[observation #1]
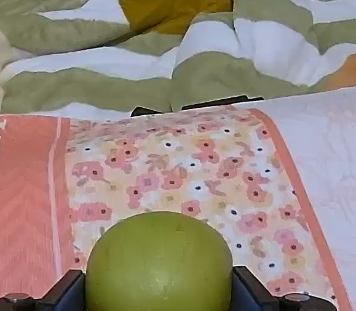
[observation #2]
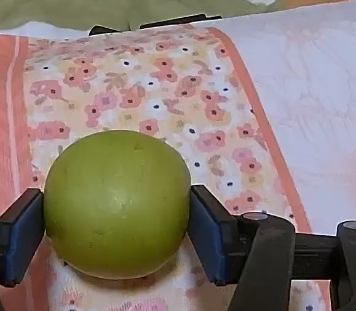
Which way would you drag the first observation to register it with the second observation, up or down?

up

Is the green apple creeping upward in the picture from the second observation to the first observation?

no

